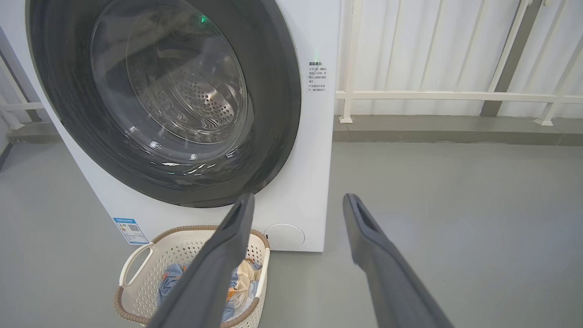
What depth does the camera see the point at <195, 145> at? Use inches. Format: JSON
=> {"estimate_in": 19.3}
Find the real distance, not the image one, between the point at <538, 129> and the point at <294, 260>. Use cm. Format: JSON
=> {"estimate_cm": 147.4}
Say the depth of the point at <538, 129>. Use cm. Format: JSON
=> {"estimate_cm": 112.2}
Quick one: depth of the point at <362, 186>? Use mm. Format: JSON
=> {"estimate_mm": 875}
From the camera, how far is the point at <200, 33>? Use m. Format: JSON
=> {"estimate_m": 0.369}
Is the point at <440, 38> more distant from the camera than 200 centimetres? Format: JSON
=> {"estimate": false}
